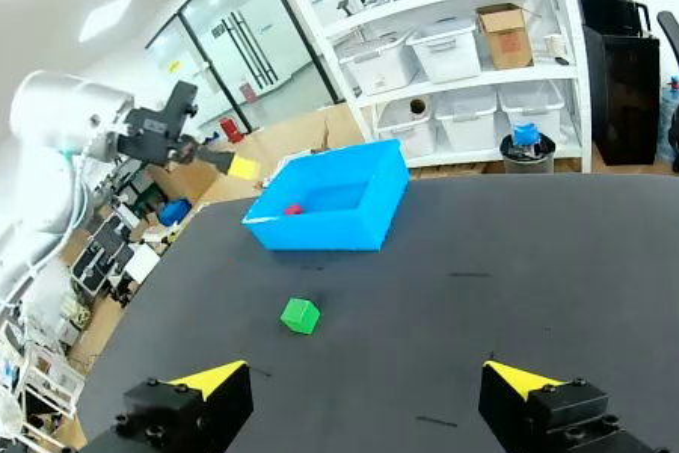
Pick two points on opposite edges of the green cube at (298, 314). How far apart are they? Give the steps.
True span ≈ 4.5 cm
Edges: (284, 307), (318, 324)
Apparent span = sqrt((318 - 284)^2 + (324 - 307)^2) = 38 px
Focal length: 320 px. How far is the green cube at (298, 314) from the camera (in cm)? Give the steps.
Distance = focal length * true span / apparent span = 320 * 4.5 / 38 = 37.9 cm
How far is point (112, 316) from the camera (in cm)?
232.6
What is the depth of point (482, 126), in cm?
137.0
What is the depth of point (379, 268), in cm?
39.7
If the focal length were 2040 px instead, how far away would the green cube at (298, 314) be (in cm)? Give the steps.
Distance = focal length * true span / apparent span = 2040 * 4.5 / 38 = 241.6 cm
